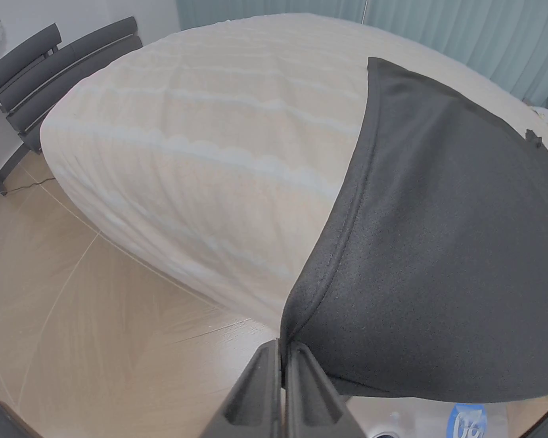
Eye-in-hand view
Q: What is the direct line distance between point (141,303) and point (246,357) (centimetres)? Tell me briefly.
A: It comes to 31.8 cm.
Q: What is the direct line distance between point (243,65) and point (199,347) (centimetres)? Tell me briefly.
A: It comes to 57.1 cm.
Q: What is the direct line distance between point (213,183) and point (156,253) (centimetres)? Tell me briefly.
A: It comes to 17.9 cm.
